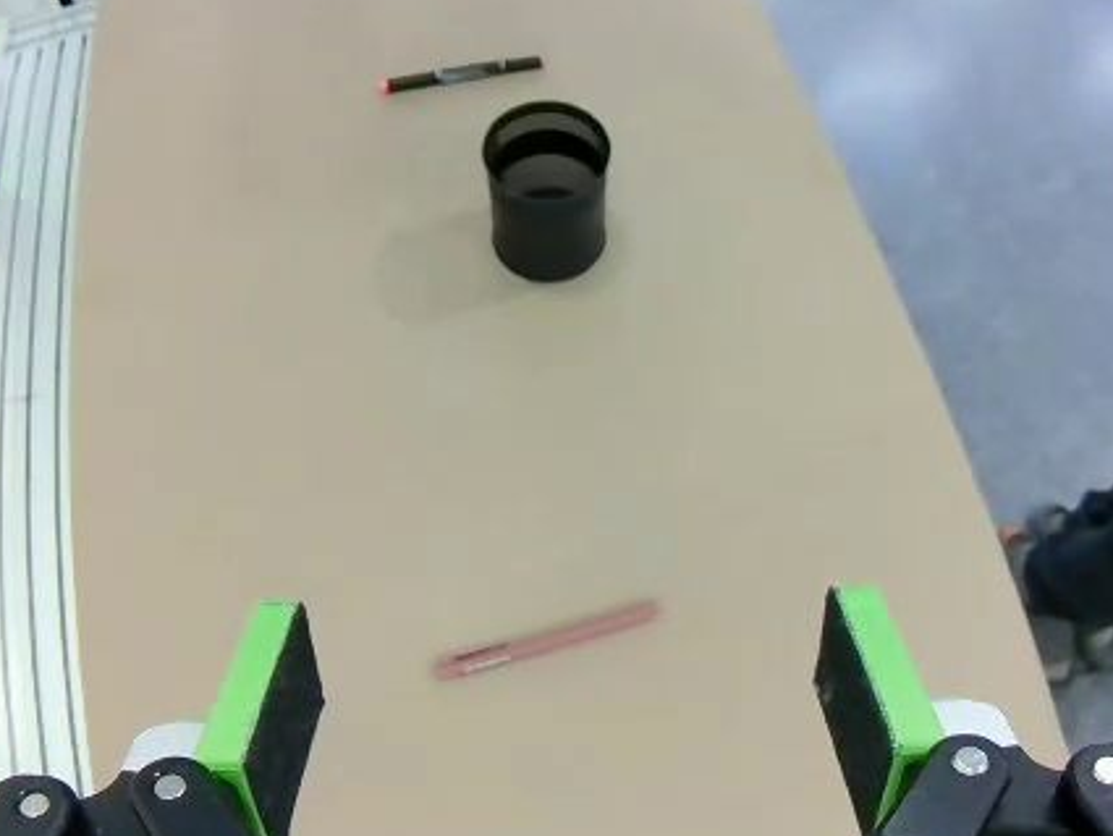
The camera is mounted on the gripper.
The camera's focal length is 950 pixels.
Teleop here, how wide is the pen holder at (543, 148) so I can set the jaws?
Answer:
7.1cm
